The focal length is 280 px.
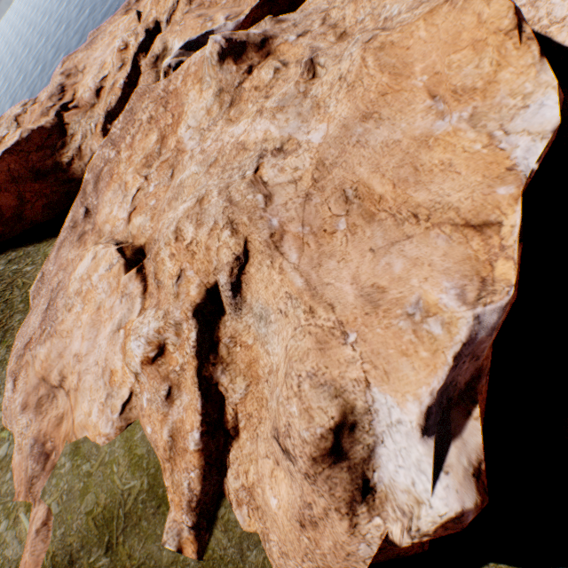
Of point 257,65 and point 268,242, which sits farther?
point 257,65

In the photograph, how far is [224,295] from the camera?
1565 centimetres

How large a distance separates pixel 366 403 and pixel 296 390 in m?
2.63

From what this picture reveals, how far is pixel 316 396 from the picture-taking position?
35.0 ft

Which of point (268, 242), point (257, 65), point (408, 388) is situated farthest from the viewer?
point (257, 65)

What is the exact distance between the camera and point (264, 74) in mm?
22172

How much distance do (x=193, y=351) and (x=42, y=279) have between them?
2055 centimetres

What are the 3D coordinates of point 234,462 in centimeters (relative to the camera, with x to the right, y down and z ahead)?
(-248, 900, 1430)

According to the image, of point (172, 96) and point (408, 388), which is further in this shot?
point (172, 96)

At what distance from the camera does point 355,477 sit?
10180 mm

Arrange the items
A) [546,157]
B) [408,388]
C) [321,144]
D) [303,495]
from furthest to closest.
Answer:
[546,157] > [321,144] > [303,495] > [408,388]

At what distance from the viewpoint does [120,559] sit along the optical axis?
548 inches

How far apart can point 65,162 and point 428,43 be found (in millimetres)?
41699

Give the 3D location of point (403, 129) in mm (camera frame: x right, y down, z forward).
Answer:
(5894, -7647, 14023)

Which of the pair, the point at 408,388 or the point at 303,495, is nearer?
the point at 408,388

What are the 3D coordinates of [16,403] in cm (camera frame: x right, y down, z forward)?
(-1862, 831, 1977)

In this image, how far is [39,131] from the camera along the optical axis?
36.7m

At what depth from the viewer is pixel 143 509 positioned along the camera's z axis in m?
14.5

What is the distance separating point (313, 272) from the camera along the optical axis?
513 inches

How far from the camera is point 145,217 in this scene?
2292cm

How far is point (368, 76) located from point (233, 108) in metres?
12.3

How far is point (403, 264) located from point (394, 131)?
7231 millimetres

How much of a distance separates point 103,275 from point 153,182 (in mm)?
9269
